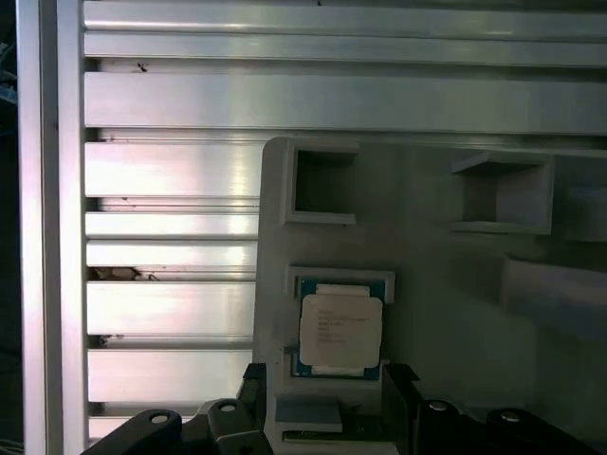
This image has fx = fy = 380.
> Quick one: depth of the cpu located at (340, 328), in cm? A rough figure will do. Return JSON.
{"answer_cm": 20}
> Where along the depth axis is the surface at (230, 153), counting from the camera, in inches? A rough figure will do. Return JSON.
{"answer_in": 8}
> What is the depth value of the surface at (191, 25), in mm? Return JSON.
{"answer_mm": 213}
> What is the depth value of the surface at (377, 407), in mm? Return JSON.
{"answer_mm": 214}
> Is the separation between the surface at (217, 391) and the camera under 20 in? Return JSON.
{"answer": true}
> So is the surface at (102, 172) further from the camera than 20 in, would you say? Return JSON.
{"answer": false}
